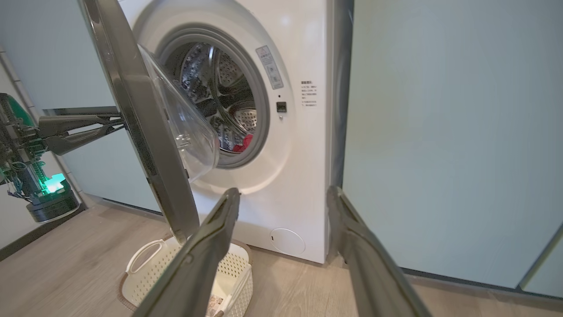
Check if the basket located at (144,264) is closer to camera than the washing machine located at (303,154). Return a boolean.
false

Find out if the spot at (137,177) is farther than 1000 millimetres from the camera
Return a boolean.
false

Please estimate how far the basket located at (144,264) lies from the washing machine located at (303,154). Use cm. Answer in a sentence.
As the crow flies, the basket located at (144,264) to the washing machine located at (303,154) is 50.9 centimetres.

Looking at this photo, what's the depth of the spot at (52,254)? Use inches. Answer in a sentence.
The range from the camera to the spot at (52,254) is 32.1 inches.

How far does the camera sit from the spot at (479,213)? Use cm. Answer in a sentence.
The z-distance from the camera to the spot at (479,213) is 41.6 centimetres.

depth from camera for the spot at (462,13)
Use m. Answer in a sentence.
Looking through the camera, the spot at (462,13) is about 0.294 metres away.

